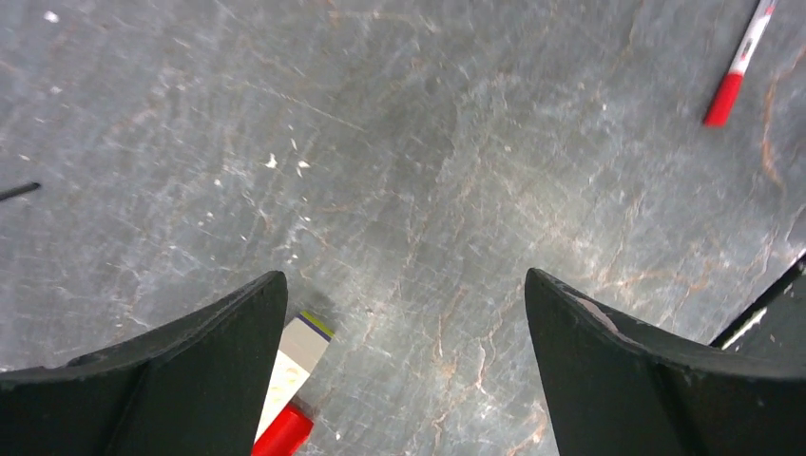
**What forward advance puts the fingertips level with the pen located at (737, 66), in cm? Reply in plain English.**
The along-axis distance from the fingertips to the pen located at (737, 66) works out to 20.4 cm.

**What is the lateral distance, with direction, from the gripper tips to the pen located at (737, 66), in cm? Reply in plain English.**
In the left-right direction, the pen located at (737, 66) is displaced from the claw by 24.7 cm right.

